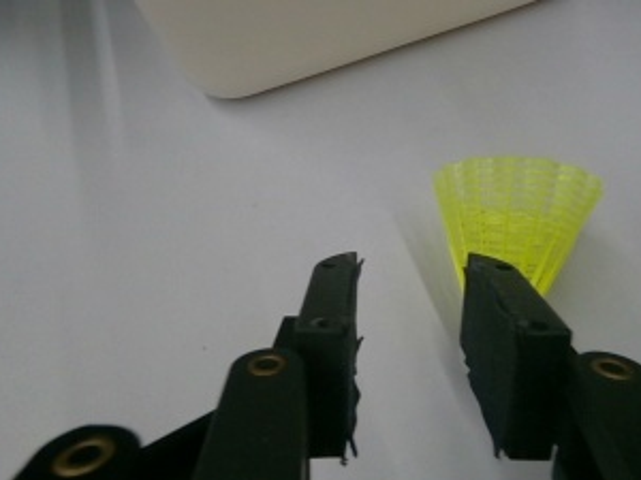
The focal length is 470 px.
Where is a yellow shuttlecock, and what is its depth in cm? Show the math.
Location: (518, 201)
Edge pixels: (442, 213), (578, 230)
Size in the image = √((578 - 442)² + (230 - 213)²) = 137 px
True size ≈ 4.8 cm
Depth = focal length · true size / size in the image = 470 · 4.8 / 137 = 16.5 cm
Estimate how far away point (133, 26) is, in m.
0.302
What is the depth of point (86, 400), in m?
0.197
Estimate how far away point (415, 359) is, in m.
0.191
